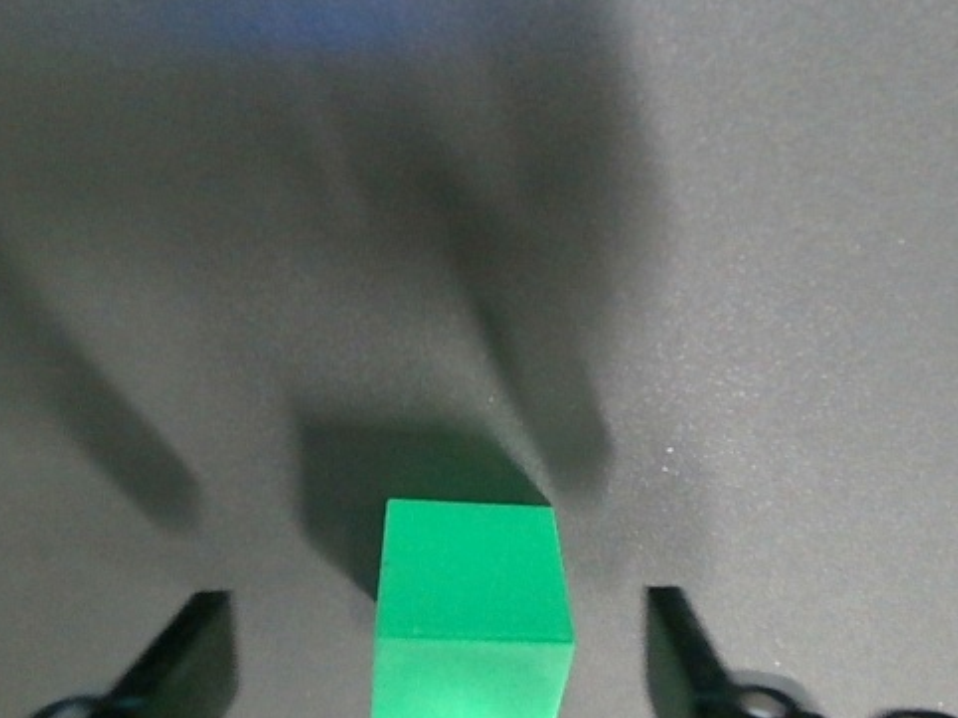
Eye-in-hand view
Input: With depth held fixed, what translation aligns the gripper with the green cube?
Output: 0.8 cm right, 1.9 cm up
